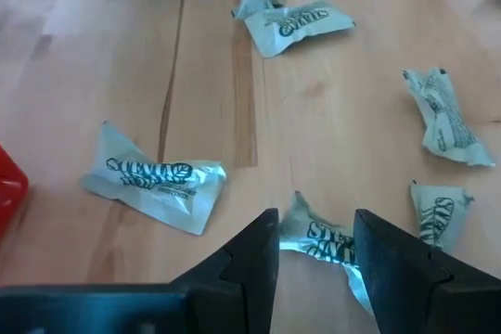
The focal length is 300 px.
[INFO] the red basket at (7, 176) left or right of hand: Left.
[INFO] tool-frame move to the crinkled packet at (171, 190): Left 5.9 cm, then up 0.5 cm, then forward 1.7 cm.
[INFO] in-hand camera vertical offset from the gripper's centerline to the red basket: Up 1.3 cm.
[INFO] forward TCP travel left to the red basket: 1.3 cm.
